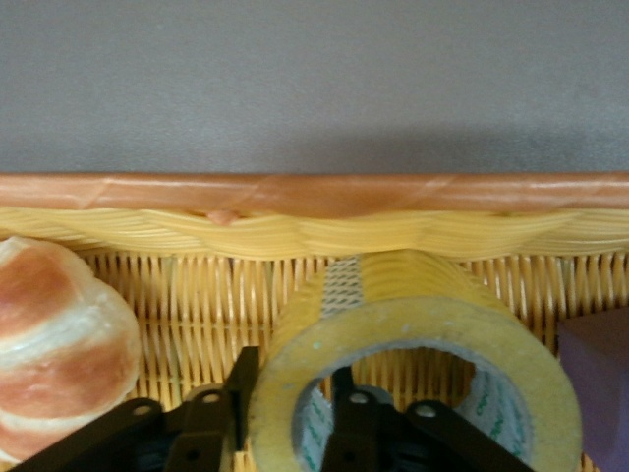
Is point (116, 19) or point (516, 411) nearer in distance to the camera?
point (516, 411)

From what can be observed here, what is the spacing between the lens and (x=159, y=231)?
145mm

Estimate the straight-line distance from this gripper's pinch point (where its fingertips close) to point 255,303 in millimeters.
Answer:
41

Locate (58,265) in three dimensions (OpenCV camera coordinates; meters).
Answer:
(-0.106, 0.010, 0.154)

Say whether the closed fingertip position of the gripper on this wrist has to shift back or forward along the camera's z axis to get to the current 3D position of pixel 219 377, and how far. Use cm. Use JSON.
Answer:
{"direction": "forward", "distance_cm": 2.5}

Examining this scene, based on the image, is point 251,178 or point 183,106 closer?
point 251,178

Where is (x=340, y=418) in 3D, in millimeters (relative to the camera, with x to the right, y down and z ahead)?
(6, 50, 107)

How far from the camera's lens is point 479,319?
0.377 feet

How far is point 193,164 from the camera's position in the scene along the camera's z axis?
17.2 cm

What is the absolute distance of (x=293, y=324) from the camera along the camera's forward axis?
13.2cm

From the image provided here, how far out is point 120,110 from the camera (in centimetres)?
16.8

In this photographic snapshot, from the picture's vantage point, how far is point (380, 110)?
0.161 metres

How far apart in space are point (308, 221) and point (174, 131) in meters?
0.085

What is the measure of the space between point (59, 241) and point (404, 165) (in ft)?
0.500

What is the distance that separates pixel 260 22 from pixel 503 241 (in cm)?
13.0

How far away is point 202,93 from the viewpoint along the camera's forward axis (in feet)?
0.541

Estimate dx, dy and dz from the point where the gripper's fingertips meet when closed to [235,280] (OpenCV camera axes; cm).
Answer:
(-2.8, -4.3, 1.4)

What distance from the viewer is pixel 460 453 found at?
0.092 metres

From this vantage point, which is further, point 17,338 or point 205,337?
point 205,337

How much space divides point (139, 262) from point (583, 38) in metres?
0.214

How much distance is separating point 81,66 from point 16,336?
0.378 feet

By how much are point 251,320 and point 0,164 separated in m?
0.138

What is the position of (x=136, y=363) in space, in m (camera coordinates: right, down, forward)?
(-0.080, 0.054, 0.167)

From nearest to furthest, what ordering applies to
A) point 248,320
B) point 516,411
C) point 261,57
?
point 516,411, point 261,57, point 248,320

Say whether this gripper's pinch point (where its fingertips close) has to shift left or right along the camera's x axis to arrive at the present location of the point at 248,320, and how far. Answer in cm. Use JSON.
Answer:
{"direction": "left", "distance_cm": 2.3}

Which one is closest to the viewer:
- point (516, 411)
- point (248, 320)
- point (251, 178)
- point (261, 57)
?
point (251, 178)

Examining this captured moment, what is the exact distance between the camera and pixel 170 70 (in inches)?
6.44
